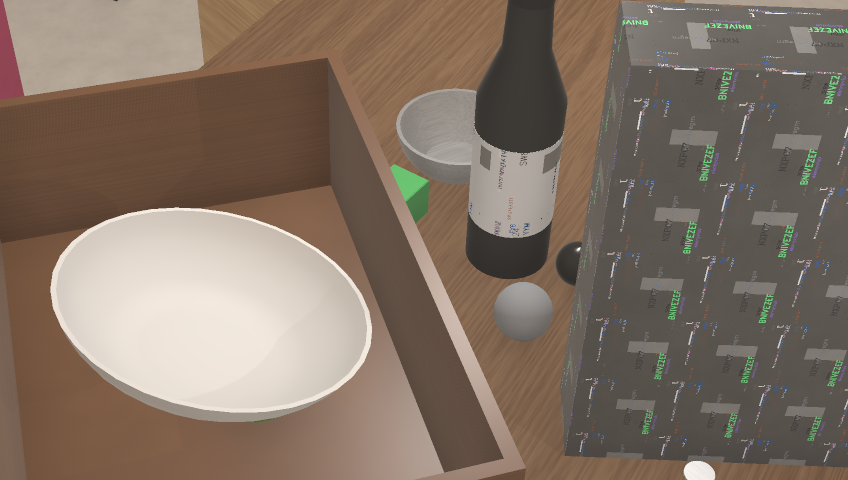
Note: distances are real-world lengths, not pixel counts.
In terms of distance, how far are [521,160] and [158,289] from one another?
0.810ft

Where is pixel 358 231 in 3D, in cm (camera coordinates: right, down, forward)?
(-4.6, -0.6, 91.1)

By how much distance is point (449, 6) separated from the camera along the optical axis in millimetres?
1176

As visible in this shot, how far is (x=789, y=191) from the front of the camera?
25.71 inches

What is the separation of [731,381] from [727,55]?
0.22m

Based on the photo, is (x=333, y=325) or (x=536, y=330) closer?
(x=333, y=325)

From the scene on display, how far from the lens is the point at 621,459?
80.4 centimetres

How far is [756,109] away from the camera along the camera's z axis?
24.37 inches

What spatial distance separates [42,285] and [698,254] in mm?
462

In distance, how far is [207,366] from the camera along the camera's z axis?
0.74 m

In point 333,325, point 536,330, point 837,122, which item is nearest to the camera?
point 837,122

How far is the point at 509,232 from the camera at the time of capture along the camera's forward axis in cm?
88.8

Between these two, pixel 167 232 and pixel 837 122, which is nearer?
pixel 837 122

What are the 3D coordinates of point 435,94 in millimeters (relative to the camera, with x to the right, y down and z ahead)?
(9, -114, 1013)

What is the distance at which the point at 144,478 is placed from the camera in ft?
2.56

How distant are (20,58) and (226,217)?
195.9cm

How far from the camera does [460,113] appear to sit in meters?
1.02
